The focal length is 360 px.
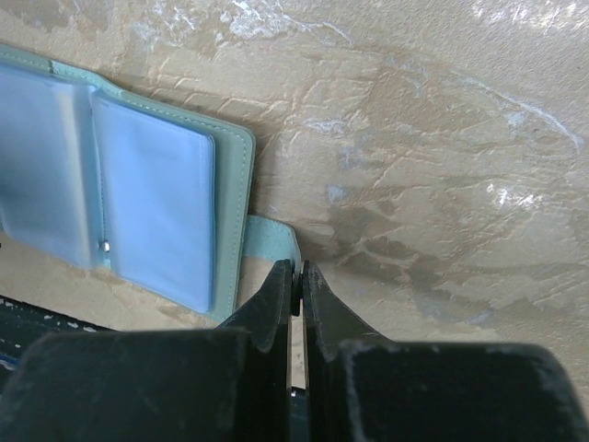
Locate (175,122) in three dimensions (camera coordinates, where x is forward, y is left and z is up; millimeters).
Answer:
(137, 48, 39)

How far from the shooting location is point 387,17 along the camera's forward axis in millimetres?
115

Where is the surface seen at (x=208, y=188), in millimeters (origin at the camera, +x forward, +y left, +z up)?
(143, 37, 15)

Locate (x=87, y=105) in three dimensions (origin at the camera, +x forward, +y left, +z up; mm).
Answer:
(151, 90, 51)

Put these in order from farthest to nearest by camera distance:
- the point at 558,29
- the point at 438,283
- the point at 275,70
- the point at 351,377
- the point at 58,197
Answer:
the point at 58,197 → the point at 438,283 → the point at 275,70 → the point at 558,29 → the point at 351,377

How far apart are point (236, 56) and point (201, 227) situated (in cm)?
6.9

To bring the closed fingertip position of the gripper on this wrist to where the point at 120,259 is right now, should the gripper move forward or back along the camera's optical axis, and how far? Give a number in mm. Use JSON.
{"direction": "forward", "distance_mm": 34}

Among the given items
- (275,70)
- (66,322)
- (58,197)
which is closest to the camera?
(275,70)

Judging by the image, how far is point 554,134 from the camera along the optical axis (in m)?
0.117

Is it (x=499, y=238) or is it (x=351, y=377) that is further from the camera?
(x=499, y=238)

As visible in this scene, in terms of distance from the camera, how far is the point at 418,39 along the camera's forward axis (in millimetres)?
116

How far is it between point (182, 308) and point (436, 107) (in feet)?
0.537

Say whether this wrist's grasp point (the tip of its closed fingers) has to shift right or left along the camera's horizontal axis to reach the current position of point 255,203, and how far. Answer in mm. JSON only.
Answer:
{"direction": "left", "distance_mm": 19}

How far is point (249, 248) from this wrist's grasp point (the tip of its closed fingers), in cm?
3.1

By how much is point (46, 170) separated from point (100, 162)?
0.032 metres

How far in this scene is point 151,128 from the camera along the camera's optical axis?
0.139m

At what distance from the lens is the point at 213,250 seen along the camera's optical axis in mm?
161

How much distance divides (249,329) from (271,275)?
0.144ft

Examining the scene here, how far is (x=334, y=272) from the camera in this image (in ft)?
0.539

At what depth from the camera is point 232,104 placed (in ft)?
0.467

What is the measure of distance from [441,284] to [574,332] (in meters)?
0.056

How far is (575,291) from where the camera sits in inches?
5.42

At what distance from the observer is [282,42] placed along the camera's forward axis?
12.7 centimetres

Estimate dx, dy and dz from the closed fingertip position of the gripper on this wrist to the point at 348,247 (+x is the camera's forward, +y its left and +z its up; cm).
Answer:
(0.7, -2.1, 0.9)

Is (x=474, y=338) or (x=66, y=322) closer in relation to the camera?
(x=474, y=338)

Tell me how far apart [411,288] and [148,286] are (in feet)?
0.427

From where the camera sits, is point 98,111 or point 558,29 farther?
point 98,111
